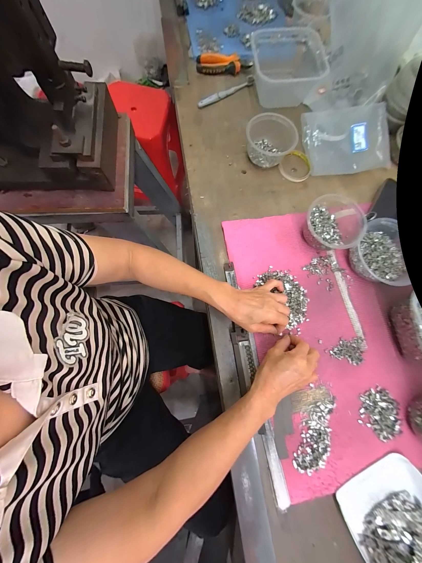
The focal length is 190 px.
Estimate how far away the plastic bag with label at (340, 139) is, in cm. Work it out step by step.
Endpoints: (303, 147), (389, 135)
Actual span ≈ 21.7 cm
Apparent span = √((389 - 303)² + (147 - 135)²) = 87 px
Distance = focal length × actual span / apparent span = 190 × 21.7 / 87 = 47.4 cm
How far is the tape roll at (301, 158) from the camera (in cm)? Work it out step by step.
Endpoints: (294, 150), (294, 182)
Actual span ≈ 8.2 cm
Apparent span = 182 - 150 = 32 px
Distance = focal length × actual span / apparent span = 190 × 8.2 / 32 = 48.7 cm
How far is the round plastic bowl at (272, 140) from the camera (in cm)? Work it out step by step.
Endpoints: (270, 112), (270, 168)
Actual span ≈ 13.3 cm
Apparent span = 168 - 112 = 56 px
Distance = focal length × actual span / apparent span = 190 × 13.3 / 56 = 45.1 cm
